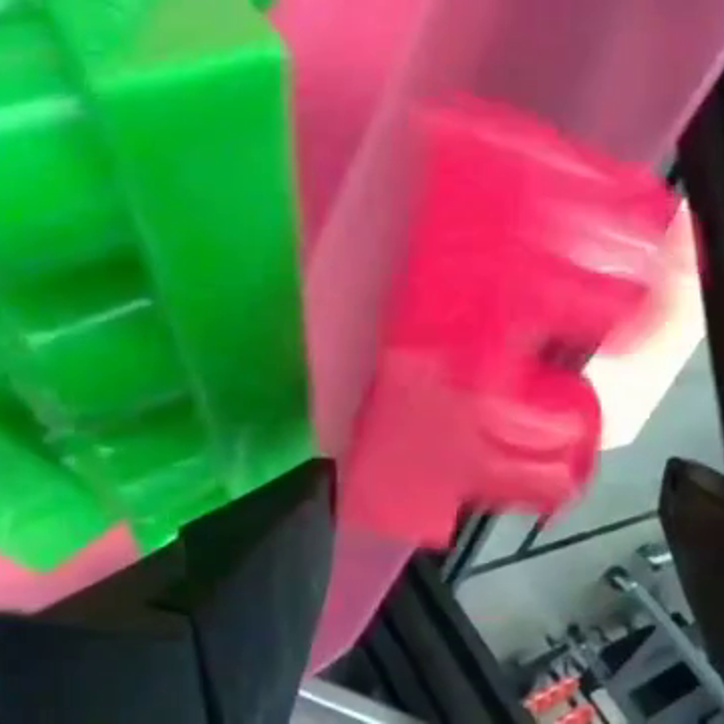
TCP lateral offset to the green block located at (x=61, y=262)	Left by 56 mm
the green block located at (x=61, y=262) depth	78 mm
